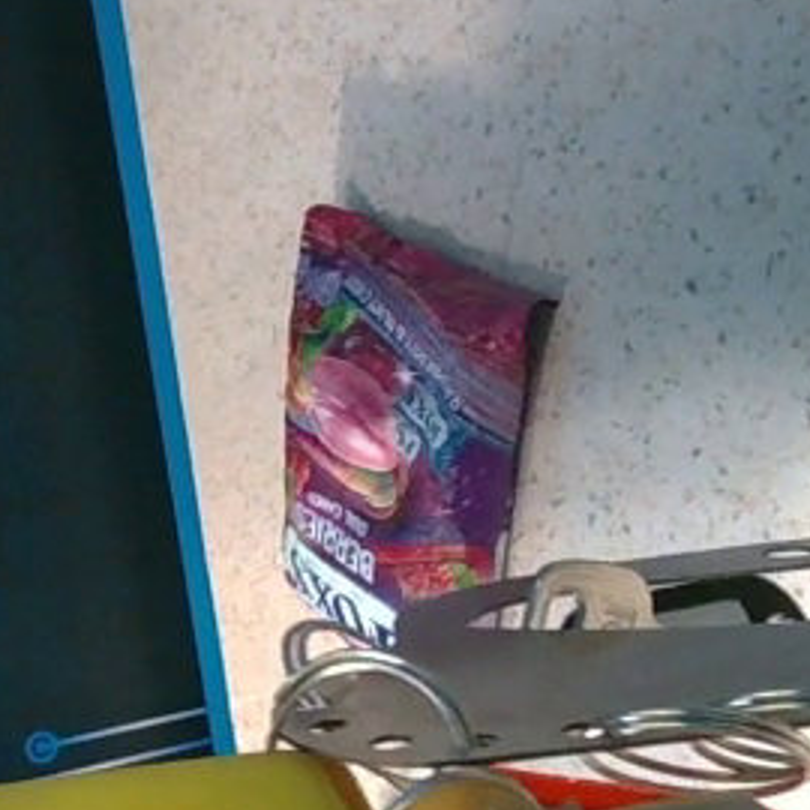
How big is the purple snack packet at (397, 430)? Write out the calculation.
Real size: about 12.9 cm
Endpoints: (359, 626), (433, 246)
Size in pixels = sqrt((433 - 359)^2 + (626 - 246)^2) = 387 px
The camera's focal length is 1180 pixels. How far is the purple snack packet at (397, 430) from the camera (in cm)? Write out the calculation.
Depth = focal length * real size / size in pixels = 1180 * 12.9 / 387 = 39.3 cm
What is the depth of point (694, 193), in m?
0.278
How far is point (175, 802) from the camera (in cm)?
10.8
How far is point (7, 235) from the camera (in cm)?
65.4
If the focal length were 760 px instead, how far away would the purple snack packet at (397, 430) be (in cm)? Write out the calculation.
Depth = focal length * real size / size in pixels = 760 * 12.9 / 387 = 25.3 cm
